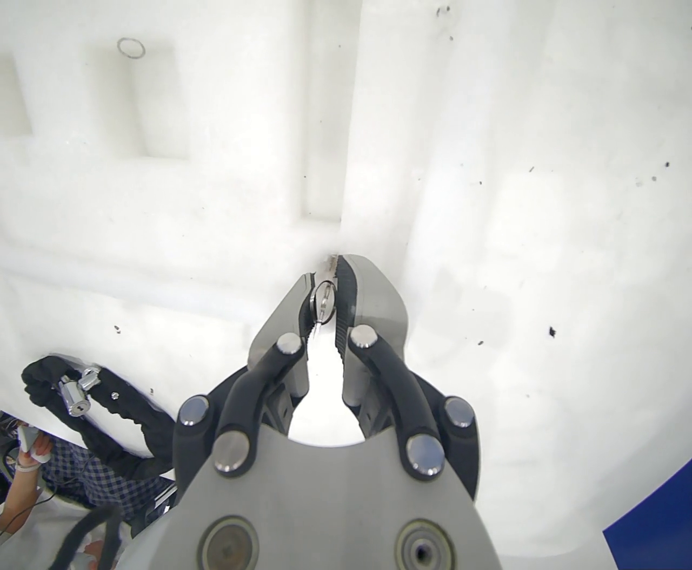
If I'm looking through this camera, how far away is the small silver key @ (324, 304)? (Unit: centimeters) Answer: Roughly 11.9 cm.
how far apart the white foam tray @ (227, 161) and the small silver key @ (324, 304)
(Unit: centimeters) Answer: Straight line: 9.3 cm.
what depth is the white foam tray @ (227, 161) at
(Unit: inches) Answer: About 5.4 in from the camera.
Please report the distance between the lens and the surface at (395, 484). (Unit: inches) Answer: That's 2.1 in.
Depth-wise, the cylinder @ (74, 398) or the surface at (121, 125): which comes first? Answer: Pretty sure it's the surface at (121, 125).
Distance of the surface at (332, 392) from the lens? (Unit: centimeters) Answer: The camera is 21.6 cm from the surface at (332, 392).
